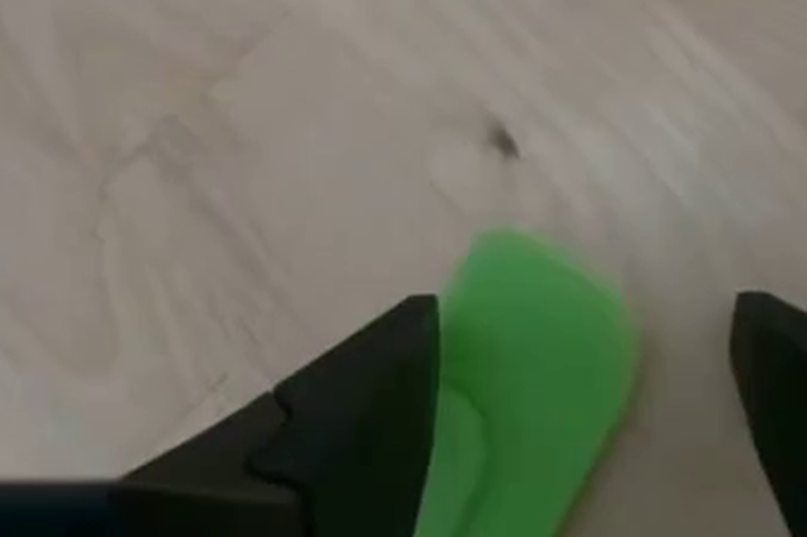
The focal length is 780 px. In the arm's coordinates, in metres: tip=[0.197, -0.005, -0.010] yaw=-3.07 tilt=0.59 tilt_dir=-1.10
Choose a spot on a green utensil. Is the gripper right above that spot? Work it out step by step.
Green utensil: pixel (519, 392)
Where the gripper would land: (588, 325)
Gap right in the image: about -0.011 m
Gap up in the image: about -0.009 m
Image right, in the arm's axes = (cos(yaw), sin(yaw)) = (cos(-3.07), sin(-3.07)) = (-0.997, -0.072)
Image up, in the arm's axes = (-sin(yaw), cos(yaw)) = (0.072, -0.997)
Move = gap right * image right + gap up * image up = -0.011 * (-0.997, -0.072) + (-0.009) * (0.072, -0.997) = (0.010, 0.010) m
New position = tip + move = (0.197, -0.005) + (0.010, 0.010) = (0.207, 0.005) m
Distance to move = sqrt(0.010^2 + 0.010^2) = 0.014 m
Lined up (within 0.02 m)? 0.014 < 0.02, so yes
